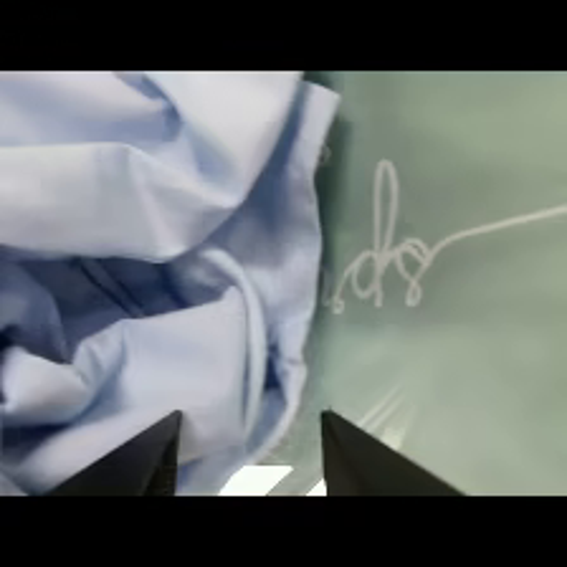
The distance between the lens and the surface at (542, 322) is 17.3 cm.
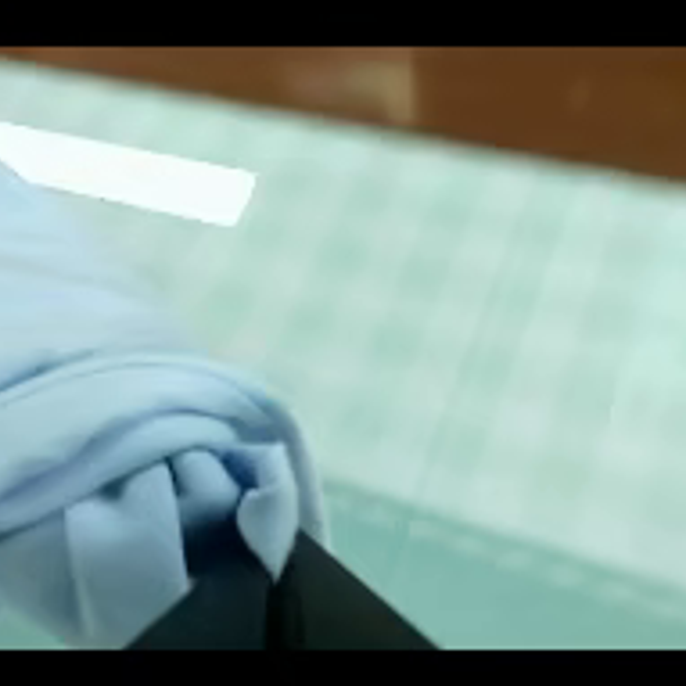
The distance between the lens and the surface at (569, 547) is 60.9 cm.
